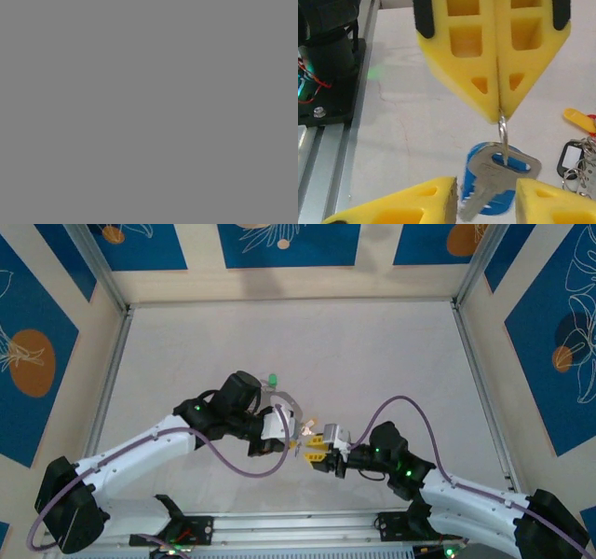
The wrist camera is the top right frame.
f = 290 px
> Q: in the tool frame, how should the end effector translate to align with the blue tag seen at <501, 202>, in mm? Answer in JSON. Use signs: + is right and down.
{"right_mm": 7, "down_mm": 32}
> Approach-axis distance from fingertips to the blue tag seen at <501, 202>, please. Report lengths in mm. Answer in JSON.
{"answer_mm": 23}
